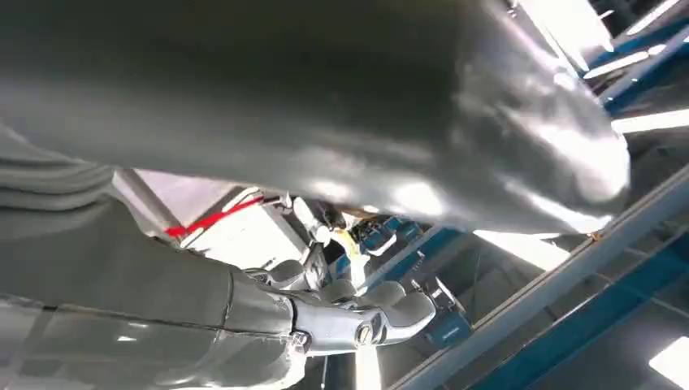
Can you tell how far pixel x=590, y=250 is from the camera, in meters? 2.22 meters
Measure how far pixel x=543, y=283 and pixel x=650, y=263 are from each other. In meters, please. 0.56 meters
Give the 3D distance separating pixel x=590, y=250 and pixel x=130, y=176. In meters, please. 2.79 meters
Give the depth of pixel x=543, y=283 relative to the camera. In meters, please. 2.24 meters
At what distance from the camera does pixel x=442, y=340 appear, in meters? 2.14 meters
Tell me how far into the scene pixel x=650, y=263 sits, measured from the camera. In meters, please. 1.94 meters
Say the depth of pixel x=130, y=176. In meters, please. 1.90 meters
What's the camera's distance to pixel x=660, y=266, in meters? 1.95 meters
